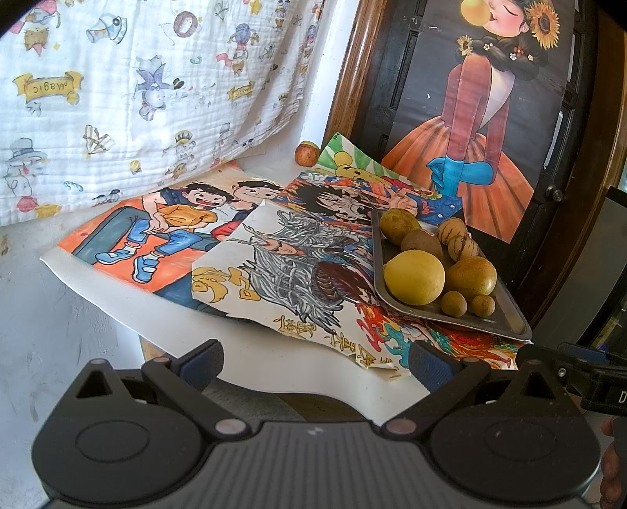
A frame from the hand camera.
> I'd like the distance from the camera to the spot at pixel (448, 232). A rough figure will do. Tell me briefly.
Around 447 millimeters.
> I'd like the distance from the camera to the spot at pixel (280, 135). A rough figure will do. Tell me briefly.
Around 667 millimeters.
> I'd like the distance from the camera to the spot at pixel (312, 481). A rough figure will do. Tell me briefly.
Around 43 millimeters.
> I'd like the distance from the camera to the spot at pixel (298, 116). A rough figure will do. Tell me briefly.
Around 722 millimeters.
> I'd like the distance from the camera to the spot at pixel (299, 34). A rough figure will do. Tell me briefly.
Around 464 millimeters.
